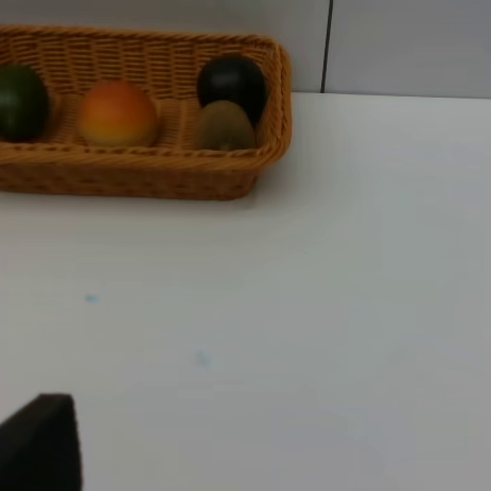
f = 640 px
Q: how much to nudge the hand left or right for the light basket at x=121, y=175
A: 11.9 centimeters to the left
Q: If I'm looking through this camera, how far away is the light basket at x=121, y=175?
A: about 47.2 centimeters
